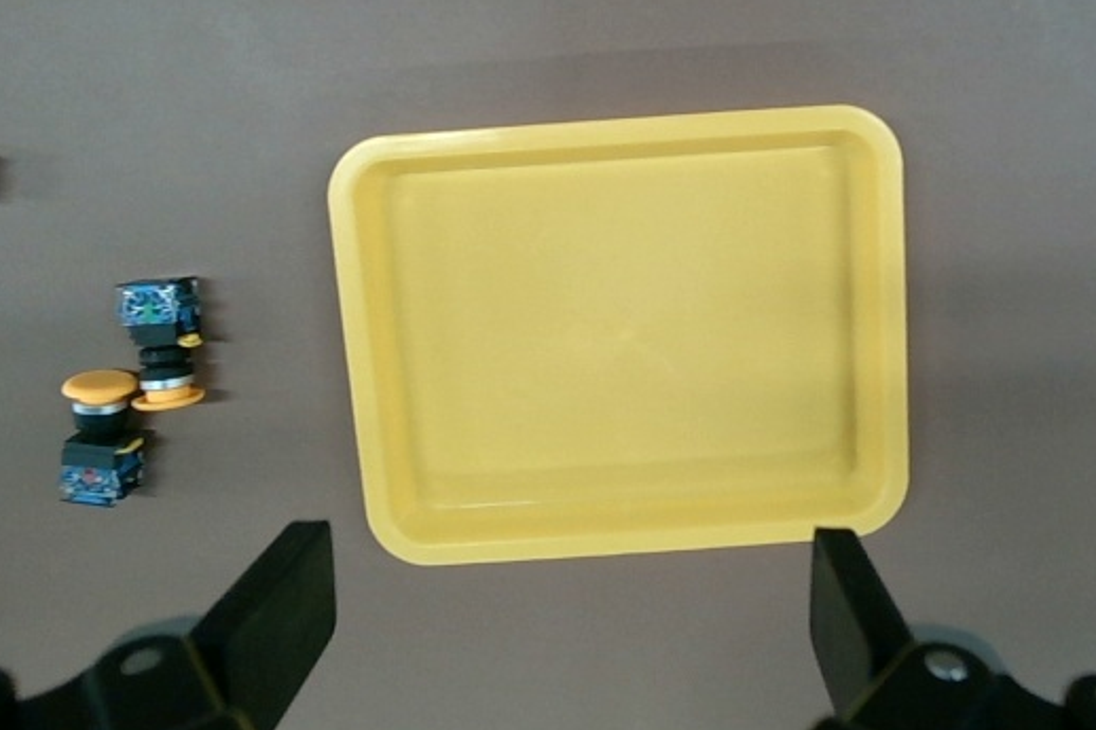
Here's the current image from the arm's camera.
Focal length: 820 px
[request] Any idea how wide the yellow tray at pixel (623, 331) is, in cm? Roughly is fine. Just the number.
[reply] 33
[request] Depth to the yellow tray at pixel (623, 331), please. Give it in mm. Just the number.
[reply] 513
